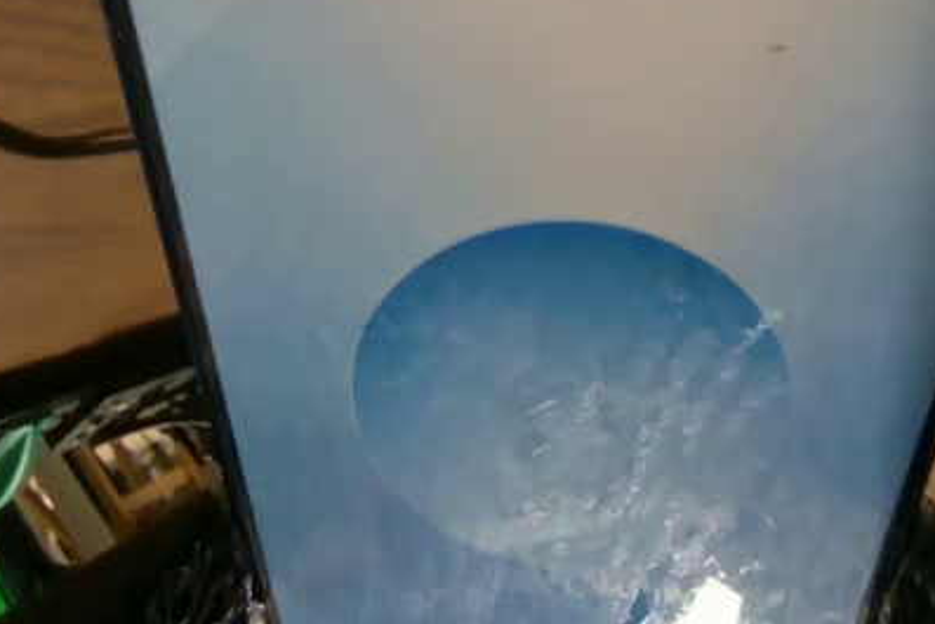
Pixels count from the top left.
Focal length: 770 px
### The gripper should point straight at the phone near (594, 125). How far must it move in each in-plane direction?
0.3 cm right, then 5.4 cm up

